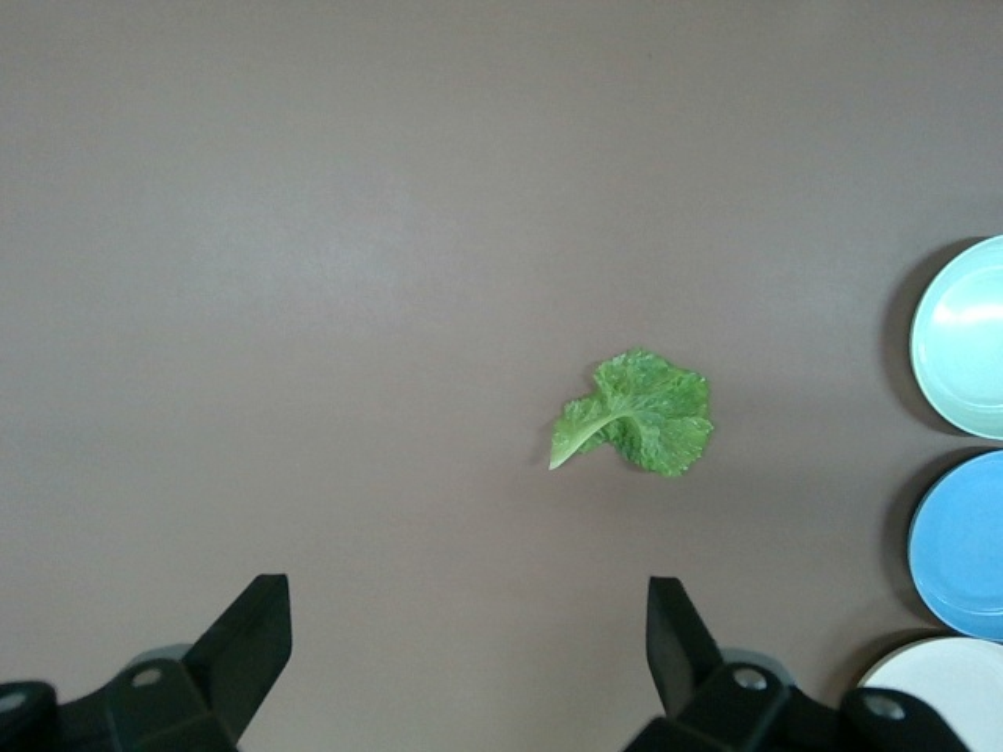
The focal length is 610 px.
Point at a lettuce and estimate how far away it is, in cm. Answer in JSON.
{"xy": [646, 408], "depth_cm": 60.2}
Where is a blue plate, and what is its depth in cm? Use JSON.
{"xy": [956, 536], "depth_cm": 61.6}
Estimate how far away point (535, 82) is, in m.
0.586
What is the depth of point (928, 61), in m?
0.578
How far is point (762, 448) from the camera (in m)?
0.619
